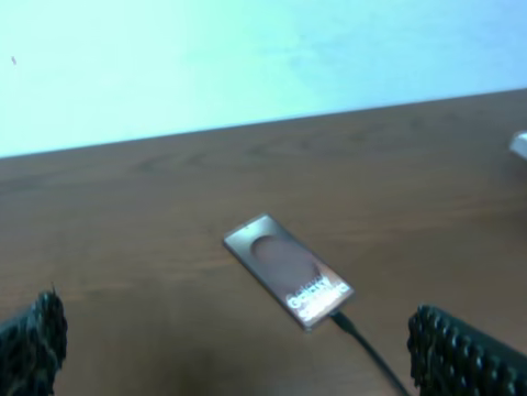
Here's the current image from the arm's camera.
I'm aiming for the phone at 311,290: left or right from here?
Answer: right
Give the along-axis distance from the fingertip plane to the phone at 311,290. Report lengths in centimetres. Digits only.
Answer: 24.3
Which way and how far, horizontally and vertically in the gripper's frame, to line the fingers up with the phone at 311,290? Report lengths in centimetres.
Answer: right by 7.5, down by 19.6
